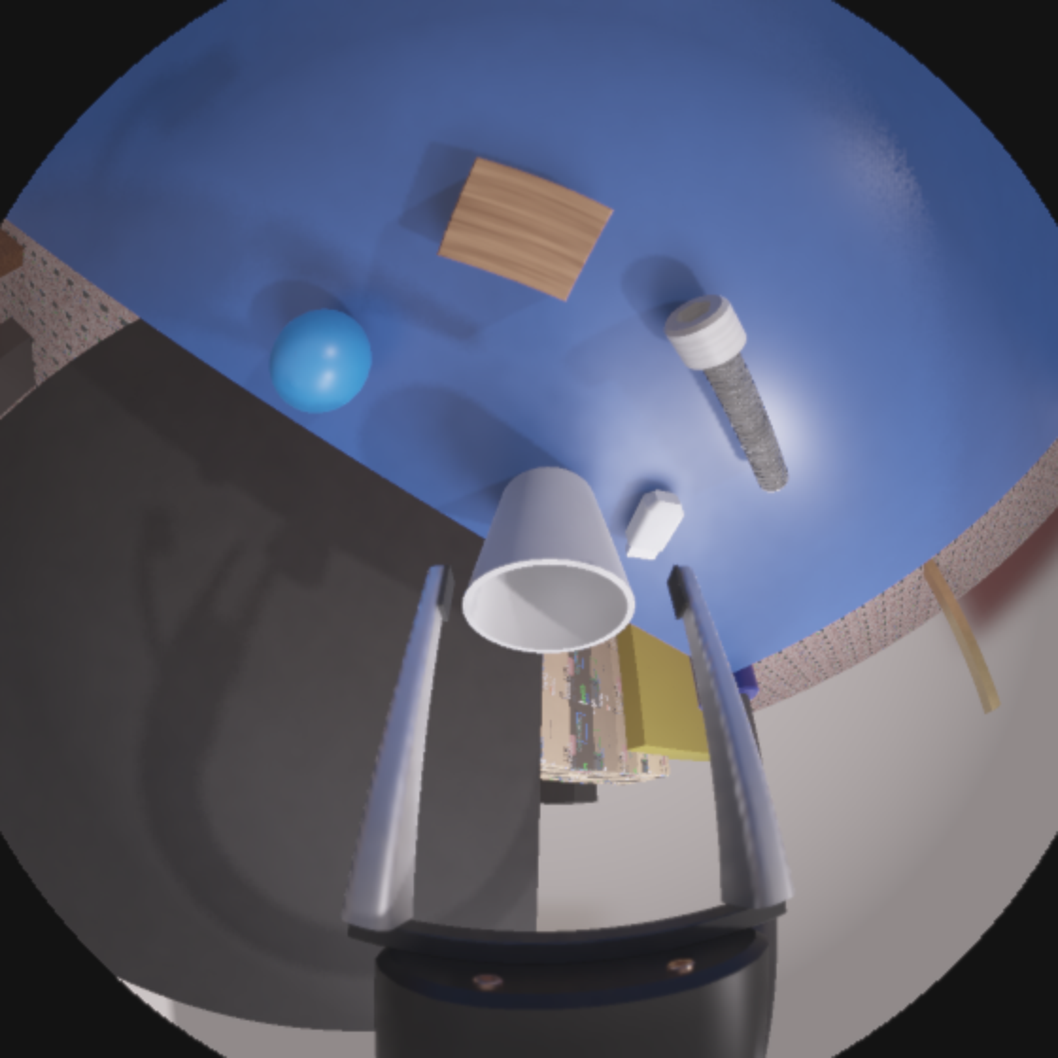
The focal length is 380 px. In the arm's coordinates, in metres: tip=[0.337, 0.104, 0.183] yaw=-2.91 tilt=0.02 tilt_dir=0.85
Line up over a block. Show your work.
Block: at (522, 227)
Spot straight below the gripper: (556, 430)
Gap right in the picture ≈ -0.015 m
Gap up in the picture ≈ 0.098 m
Picture right, in the arm's axes = (cos(yaw), sin(yaw)) = (cos(-2.91), sin(-2.91)) = (-0.973, -0.230)
Picture up, in the arm's axes = (-sin(yaw), cos(yaw)) = (0.230, -0.973)
Move = gap right × picture right + gap up × picture up = -0.015 × (-0.973, -0.230) + 0.098 × (0.230, -0.973) = (0.037, -0.092) m
Target = tip + move = (0.337, 0.104) + (0.037, -0.092) = (0.374, 0.012) m
Distance to move = √(0.037² + (-0.092)²) = 0.099 m
Lined up before moving (within 0.02 m)? 0.099 ≥ 0.02, so no
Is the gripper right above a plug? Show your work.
Plug: at (652, 524)
Spot straight below the gripper: (556, 430)
Gap right in the picture ≈ 0.057 m
Gap up in the picture ≈ -0.049 m
Picture right, in the arm's axes = (cos(yaw), sin(yaw)) = (cos(-2.91), sin(-2.91)) = (-0.973, -0.230)
Picture up, in the arm's axes = (-sin(yaw), cos(yaw)) = (0.230, -0.973)
Move = gap right × picture right + gap up × picture up = 0.057 × (-0.973, -0.230) + (-0.049) × (0.230, -0.973) = (-0.067, 0.035) m
Target = tip + move = (0.337, 0.104) + (-0.067, 0.035) = (0.270, 0.139) m
Distance to move = √((-0.067)² + 0.035²) = 0.076 m
Lined up (within 0.02 m)? 0.076 ≥ 0.02, so no
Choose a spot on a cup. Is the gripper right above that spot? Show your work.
Cup: at (548, 596)
Spot straight below the gripper: (556, 430)
Gap right in the picture ≈ -0.002 m
Gap up in the picture ≈ -0.082 m
Picture right, in the arm's axes = (cos(yaw), sin(yaw)) = (cos(-2.91), sin(-2.91)) = (-0.973, -0.230)
Picture up, in the arm's axes = (-sin(yaw), cos(yaw)) = (0.230, -0.973)
Move = gap right × picture right + gap up × picture up = -0.002 × (-0.973, -0.230) + (-0.082) × (0.230, -0.973) = (-0.017, 0.080) m
Target = tip + move = (0.337, 0.104) + (-0.017, 0.080) = (0.320, 0.184) m
Distance to move = √((-0.017)² + 0.080²) = 0.082 m
Lined up (within 0.02 m)? 0.082 ≥ 0.02, so no
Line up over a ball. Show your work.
Ball: at (320, 361)
Spot straight below the gripper: (556, 430)
Gap right in the picture ≈ -0.090 m
Gap up in the picture ≈ 0.057 m
Picture right, in the arm's axes = (cos(yaw), sin(yaw)) = (cos(-2.91), sin(-2.91)) = (-0.973, -0.230)
Picture up, in the arm's axes = (-sin(yaw), cos(yaw)) = (0.230, -0.973)
Move = gap right × picture right + gap up × picture up = -0.090 × (-0.973, -0.230) + 0.057 × (0.230, -0.973) = (0.101, -0.035) m
Target = tip + move = (0.337, 0.104) + (0.101, -0.035) = (0.438, 0.069) m
Distance to move = √(0.101² + (-0.035)²) = 0.107 m
Lined up before moving (within 0.02 m)? 0.107 ≥ 0.02, so no
